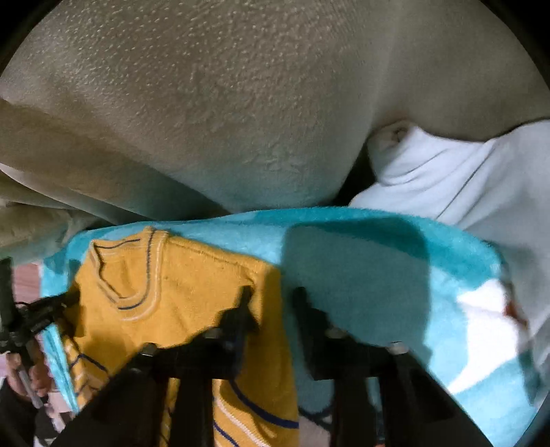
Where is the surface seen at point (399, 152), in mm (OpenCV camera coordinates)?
(83, -55, 112)

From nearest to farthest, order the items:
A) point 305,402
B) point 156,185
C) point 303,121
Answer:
point 303,121 → point 305,402 → point 156,185

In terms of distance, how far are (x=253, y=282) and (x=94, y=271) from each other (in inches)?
8.01

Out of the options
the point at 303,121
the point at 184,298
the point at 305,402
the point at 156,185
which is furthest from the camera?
the point at 156,185

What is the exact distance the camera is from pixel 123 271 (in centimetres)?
16.0

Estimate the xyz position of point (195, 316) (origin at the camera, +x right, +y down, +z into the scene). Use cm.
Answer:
(-5.0, 5.2, 12.5)

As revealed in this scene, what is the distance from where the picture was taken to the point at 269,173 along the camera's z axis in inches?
4.91

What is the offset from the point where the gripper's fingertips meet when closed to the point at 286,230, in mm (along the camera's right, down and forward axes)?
(8, -40, 2)

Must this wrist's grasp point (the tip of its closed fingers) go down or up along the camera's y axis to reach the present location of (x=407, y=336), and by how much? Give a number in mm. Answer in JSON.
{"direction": "down", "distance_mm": 20}

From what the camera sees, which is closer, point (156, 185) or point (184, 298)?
point (184, 298)

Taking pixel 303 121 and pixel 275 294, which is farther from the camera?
pixel 275 294

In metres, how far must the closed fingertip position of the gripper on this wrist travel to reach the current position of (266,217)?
0.055

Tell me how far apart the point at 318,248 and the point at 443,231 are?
81 millimetres

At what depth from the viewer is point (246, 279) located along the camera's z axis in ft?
0.397

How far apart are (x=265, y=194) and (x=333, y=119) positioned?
0.256ft

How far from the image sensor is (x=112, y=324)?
154mm

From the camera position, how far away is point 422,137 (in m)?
0.097

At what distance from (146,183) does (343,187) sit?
15.8 centimetres

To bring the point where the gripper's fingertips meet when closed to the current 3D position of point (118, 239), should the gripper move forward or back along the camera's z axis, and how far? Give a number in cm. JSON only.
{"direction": "forward", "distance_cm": 4.5}

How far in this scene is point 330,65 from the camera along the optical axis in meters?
0.051

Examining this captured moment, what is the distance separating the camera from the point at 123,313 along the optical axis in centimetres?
15.0

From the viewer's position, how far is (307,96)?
6.6 cm

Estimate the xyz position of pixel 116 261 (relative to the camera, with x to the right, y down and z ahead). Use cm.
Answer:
(-15.2, 2.4, 16.6)

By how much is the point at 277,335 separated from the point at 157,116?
0.123 metres

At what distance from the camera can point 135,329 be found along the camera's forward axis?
14.3 centimetres

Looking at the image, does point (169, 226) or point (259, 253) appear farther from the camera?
point (169, 226)

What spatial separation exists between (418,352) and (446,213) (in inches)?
3.43
